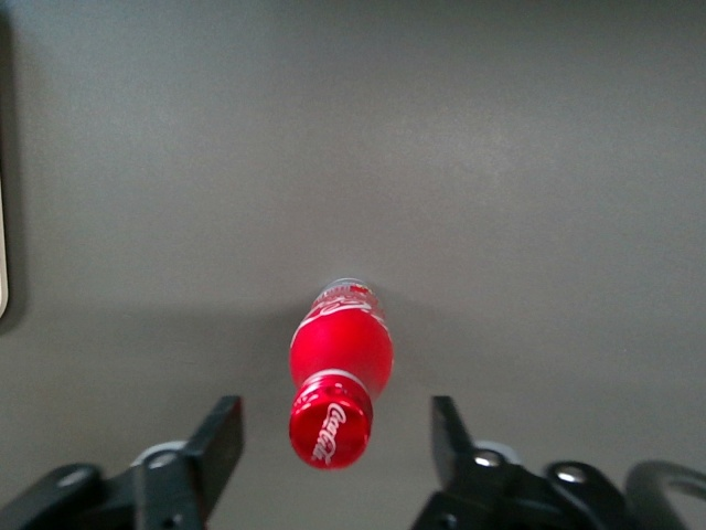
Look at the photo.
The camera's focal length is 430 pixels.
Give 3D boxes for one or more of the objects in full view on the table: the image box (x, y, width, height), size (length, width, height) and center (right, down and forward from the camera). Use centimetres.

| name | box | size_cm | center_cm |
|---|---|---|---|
| red coca-cola bottle | [289, 279, 104, 190] | [4.5, 4.3, 17.9] | [-0.5, 3.7, 23.1] |

